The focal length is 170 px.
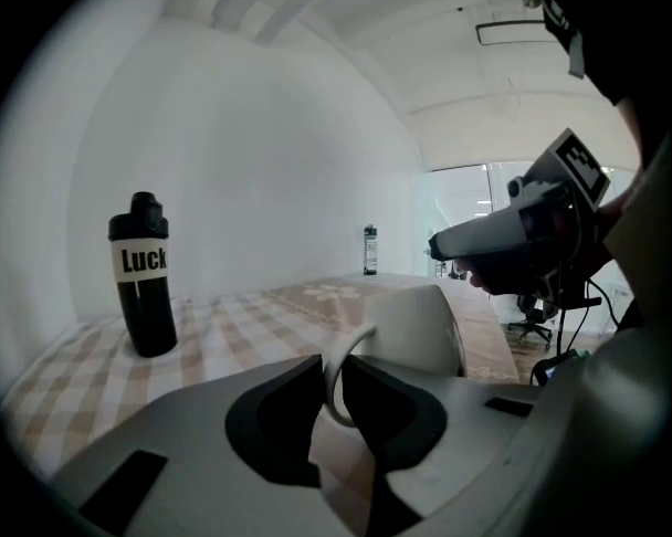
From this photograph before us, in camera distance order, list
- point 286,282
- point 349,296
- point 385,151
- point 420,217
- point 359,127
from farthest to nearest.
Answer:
point 420,217 > point 385,151 > point 359,127 > point 286,282 > point 349,296

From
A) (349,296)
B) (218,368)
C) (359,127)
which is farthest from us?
(359,127)

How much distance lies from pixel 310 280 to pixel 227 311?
0.377 metres

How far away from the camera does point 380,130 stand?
40.61 inches

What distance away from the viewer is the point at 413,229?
1.502 metres

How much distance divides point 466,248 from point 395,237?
3.815 feet

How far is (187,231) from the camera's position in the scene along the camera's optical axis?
354mm

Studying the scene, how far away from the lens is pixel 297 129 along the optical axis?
1.844 ft

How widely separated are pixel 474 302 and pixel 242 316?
1.862 feet

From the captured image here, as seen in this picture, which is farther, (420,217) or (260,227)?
(420,217)

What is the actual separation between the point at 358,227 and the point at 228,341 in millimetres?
804

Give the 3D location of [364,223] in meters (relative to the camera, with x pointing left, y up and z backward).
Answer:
(-0.160, 0.255, -0.918)

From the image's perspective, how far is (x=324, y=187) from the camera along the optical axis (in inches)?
27.21

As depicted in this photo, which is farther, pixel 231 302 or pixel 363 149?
pixel 363 149

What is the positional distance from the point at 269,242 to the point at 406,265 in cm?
119.7

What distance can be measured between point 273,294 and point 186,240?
0.956 feet

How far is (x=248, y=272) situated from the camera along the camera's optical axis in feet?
1.612

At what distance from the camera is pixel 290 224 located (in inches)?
23.19

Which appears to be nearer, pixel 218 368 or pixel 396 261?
pixel 218 368

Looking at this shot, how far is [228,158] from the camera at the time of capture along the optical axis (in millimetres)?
401

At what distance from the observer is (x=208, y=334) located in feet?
0.735

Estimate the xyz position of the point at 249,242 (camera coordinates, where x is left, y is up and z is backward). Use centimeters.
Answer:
(27.3, 8.2, -48.6)

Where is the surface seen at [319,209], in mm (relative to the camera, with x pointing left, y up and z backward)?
(68, 253, -684)
